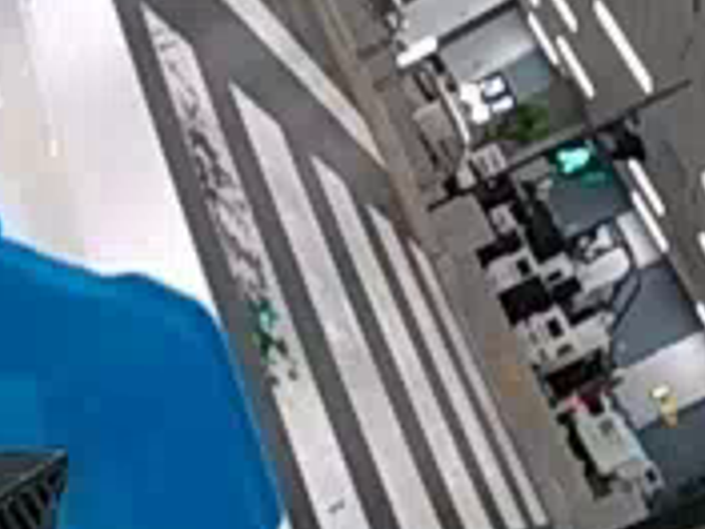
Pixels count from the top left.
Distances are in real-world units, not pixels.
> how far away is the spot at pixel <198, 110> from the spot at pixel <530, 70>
Approximately 5.3 metres.
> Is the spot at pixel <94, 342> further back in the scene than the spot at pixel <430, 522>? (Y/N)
N.
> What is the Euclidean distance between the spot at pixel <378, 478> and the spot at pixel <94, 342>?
Approximately 3.0 metres.
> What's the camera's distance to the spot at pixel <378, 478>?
Approximately 3.3 metres.
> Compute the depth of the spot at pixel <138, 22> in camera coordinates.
Approximately 3.3 metres.
